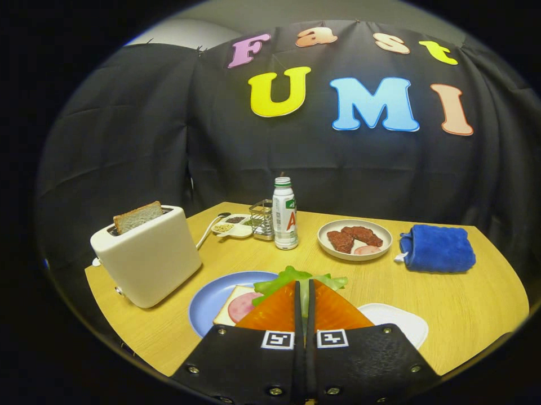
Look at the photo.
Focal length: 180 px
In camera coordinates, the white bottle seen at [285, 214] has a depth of 44.9 cm.
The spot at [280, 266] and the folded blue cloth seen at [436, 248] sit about 37.0 cm from each other.
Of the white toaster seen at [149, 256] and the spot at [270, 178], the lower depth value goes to the white toaster seen at [149, 256].
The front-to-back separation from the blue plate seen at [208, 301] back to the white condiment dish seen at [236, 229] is 32.2 cm.
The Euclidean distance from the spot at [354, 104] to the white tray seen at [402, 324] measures 82.3 cm.
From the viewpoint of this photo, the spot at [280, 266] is 40.8 cm away.
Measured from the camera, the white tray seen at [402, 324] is 16.7 cm away.
